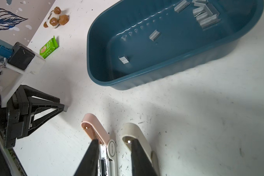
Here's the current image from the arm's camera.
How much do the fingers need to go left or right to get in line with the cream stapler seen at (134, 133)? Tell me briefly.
Approximately 1.0 inches to the right.
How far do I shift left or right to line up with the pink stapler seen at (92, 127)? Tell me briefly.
I'd say 1.1 inches to the left.
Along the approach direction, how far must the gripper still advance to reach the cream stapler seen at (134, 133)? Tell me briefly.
Around 1.6 inches to go.
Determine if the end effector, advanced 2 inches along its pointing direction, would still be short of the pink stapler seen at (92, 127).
yes
